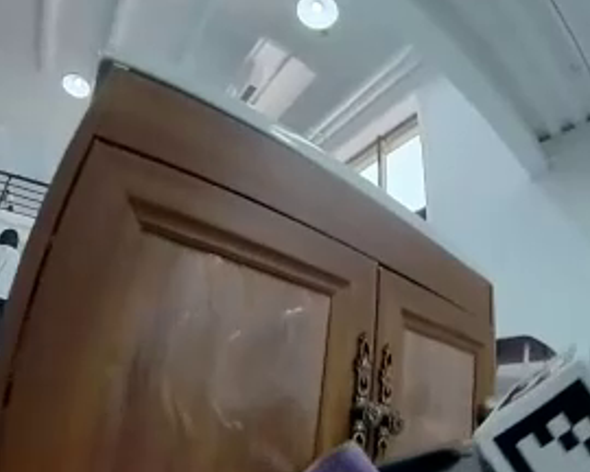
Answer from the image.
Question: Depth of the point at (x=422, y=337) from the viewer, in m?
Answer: 0.36

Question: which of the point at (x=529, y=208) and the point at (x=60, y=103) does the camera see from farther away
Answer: point at (x=60, y=103)

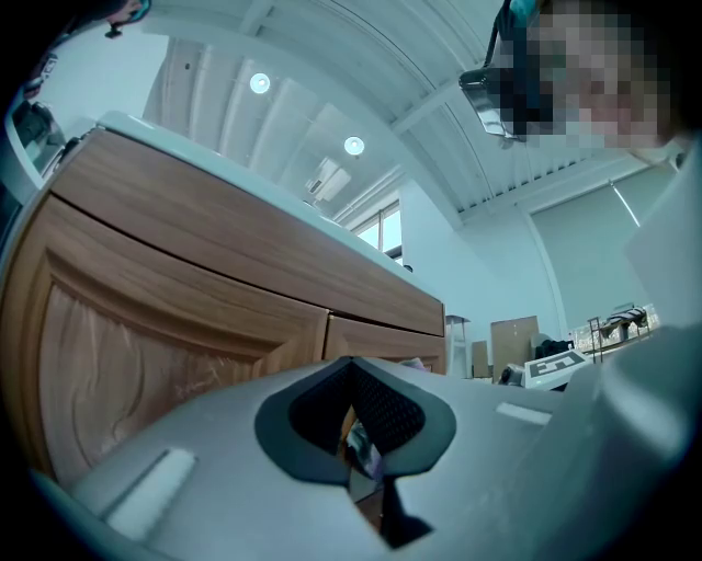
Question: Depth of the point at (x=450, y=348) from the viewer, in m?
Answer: 1.98

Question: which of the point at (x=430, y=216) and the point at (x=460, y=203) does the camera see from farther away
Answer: point at (x=430, y=216)

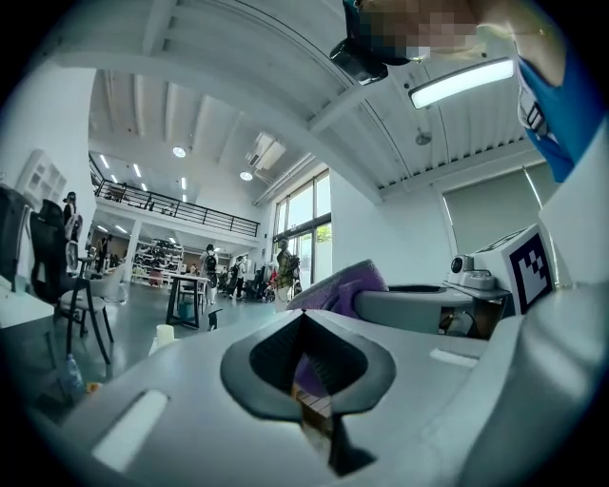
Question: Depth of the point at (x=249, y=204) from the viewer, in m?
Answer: 7.10

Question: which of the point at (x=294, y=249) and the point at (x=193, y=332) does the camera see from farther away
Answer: point at (x=294, y=249)

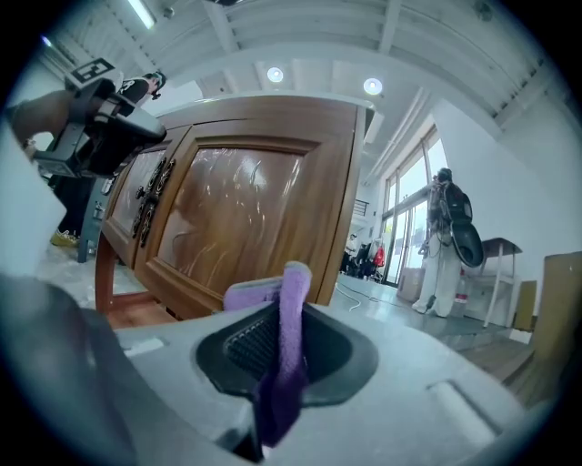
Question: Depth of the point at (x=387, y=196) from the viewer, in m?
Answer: 5.18

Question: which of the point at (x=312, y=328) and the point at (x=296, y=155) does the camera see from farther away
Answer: point at (x=296, y=155)

